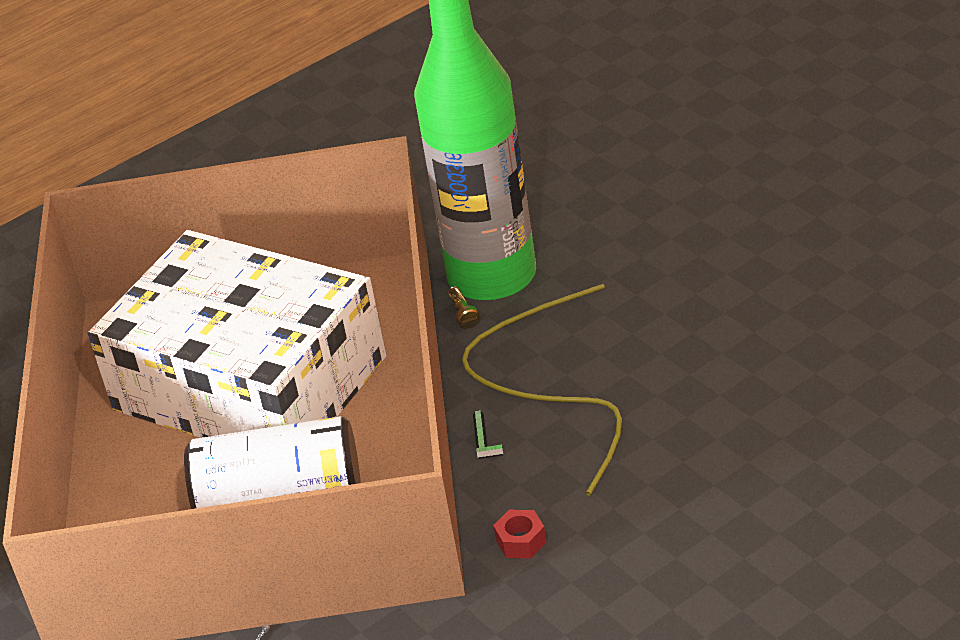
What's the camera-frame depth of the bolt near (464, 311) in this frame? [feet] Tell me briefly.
About 5.6 feet from the camera.
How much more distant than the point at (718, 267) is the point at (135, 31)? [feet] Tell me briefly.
Roughly 6.1 feet farther from the camera.
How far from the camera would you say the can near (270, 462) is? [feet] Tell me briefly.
5.0 feet, roughly.
